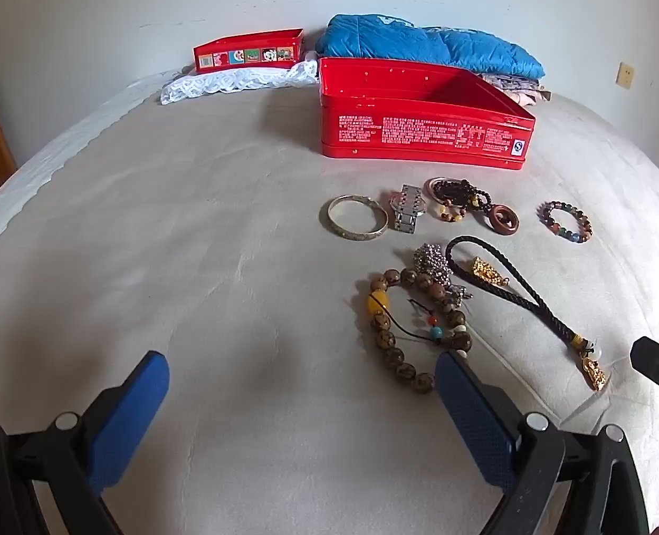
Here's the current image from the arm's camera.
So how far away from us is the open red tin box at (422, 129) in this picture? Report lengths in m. The z-distance from the camera to the open red tin box at (422, 129) is 0.301 meters.
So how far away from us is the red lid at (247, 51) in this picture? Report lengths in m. The z-distance from the camera to the red lid at (247, 51) is 0.539 meters.
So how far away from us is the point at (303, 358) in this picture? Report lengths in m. The z-distance from the camera to the point at (303, 358) is 0.173 meters.
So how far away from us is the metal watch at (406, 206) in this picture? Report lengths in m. The z-distance from the camera to the metal watch at (406, 206) is 0.250 meters.
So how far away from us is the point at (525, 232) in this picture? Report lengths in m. The z-distance from the camera to the point at (525, 232) is 0.250 meters.
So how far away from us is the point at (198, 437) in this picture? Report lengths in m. The z-distance from the camera to the point at (198, 437) is 0.139 meters.
